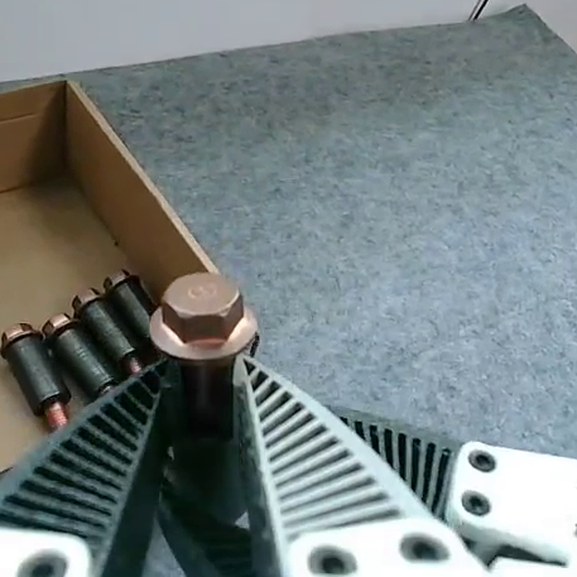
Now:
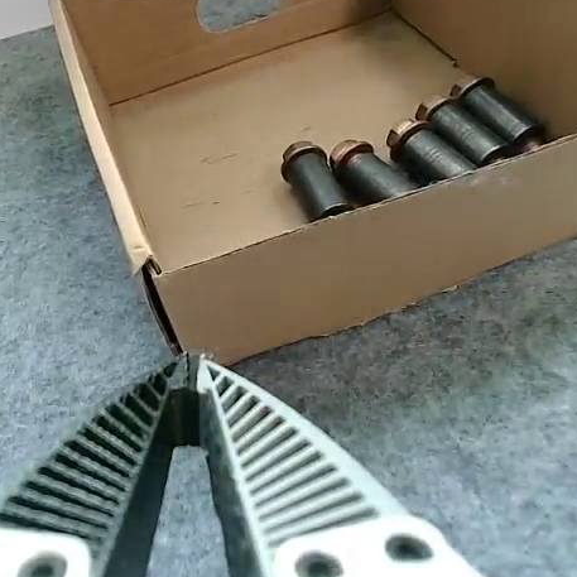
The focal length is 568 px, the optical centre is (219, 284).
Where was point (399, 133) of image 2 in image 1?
[54, 326]
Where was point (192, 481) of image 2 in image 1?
out of view
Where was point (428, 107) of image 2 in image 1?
[81, 301]
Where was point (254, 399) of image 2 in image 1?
on the gripper
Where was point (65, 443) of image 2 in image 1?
on the gripper
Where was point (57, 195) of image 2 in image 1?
out of view
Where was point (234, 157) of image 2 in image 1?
out of view
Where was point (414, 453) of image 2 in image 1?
out of view
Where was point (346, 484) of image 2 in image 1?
on the gripper
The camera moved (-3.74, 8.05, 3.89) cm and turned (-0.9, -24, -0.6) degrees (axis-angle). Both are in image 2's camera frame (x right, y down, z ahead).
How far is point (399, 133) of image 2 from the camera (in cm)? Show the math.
In image 1: (54, 326)
Lens distortion: small
Without the rotation = (54, 326) rotated by (0.9, 24, 0.6) degrees = (296, 315)
Disparity in y = 315 - 133 = 182 px
Pixels from centre = 315 - 284 = 31 px
Depth = (focal length × move down - pixels from centre × move ahead) / disparity = (568 × 8.05 - 31 × 3.89) / 182 = (4572.4 - 120.59) / 182 = 4451.81 / 182 = 24.5 cm
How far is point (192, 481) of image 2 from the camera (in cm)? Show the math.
In image 1: out of view, so can't triangulate
Depth ≈ 18.4 cm
